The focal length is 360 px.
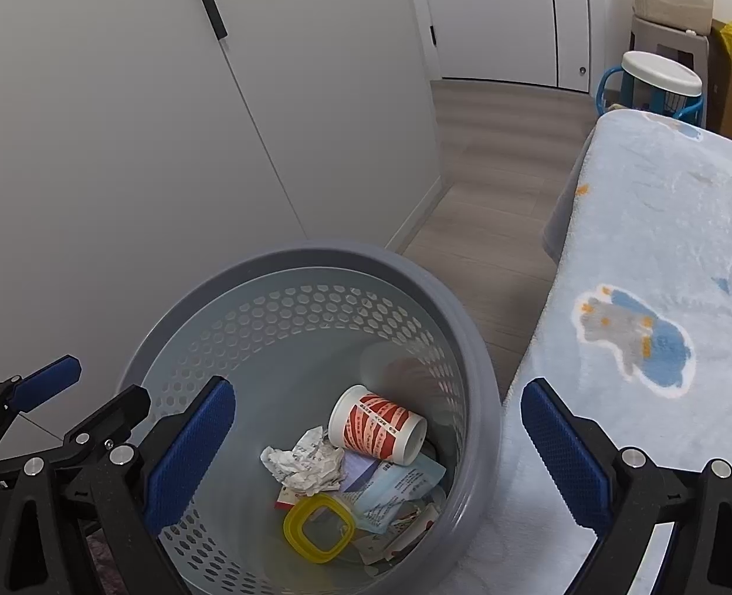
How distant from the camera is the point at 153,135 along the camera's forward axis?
34.0 cm

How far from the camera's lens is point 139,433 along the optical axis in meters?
0.213

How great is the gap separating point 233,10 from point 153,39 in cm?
12.4

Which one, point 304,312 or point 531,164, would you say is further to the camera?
point 531,164

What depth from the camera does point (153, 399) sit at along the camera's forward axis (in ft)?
0.813

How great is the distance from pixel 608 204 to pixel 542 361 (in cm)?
15.9

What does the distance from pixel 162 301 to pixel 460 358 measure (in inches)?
15.99

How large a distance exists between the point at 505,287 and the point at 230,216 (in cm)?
58.8

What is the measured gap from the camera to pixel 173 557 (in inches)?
6.16

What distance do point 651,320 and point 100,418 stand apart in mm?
300

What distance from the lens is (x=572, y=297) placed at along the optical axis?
0.198 m

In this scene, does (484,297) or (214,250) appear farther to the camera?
(484,297)

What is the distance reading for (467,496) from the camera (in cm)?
13.0

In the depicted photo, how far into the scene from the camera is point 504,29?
48.23 inches

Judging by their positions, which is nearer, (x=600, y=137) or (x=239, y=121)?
(x=600, y=137)

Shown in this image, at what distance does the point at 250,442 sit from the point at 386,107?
2.177 feet

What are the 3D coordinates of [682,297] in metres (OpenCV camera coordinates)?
(0.209, 0.003, 0.170)

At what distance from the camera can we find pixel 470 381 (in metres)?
0.164

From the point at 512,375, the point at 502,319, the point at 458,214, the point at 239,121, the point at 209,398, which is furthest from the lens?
the point at 458,214

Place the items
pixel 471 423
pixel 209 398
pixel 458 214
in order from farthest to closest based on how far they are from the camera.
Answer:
1. pixel 458 214
2. pixel 471 423
3. pixel 209 398

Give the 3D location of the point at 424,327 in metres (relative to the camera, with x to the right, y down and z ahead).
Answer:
(0.038, 0.020, 0.233)

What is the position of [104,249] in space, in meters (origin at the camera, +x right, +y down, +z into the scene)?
(-0.307, -0.052, 0.337)

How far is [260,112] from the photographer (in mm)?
453
